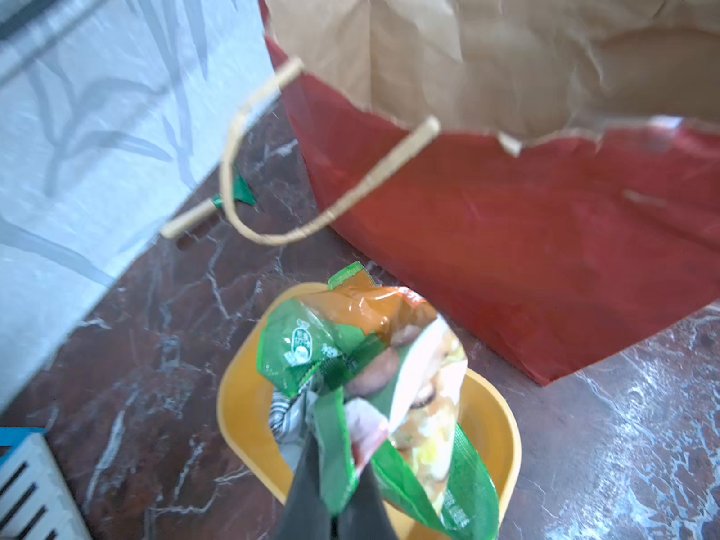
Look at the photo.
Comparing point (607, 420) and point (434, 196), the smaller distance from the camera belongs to point (434, 196).
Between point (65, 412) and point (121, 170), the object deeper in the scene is point (121, 170).
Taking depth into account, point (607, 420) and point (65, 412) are sixty-one centimetres apart.
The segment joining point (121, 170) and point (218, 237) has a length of seventeen centimetres.
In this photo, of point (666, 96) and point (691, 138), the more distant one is point (666, 96).
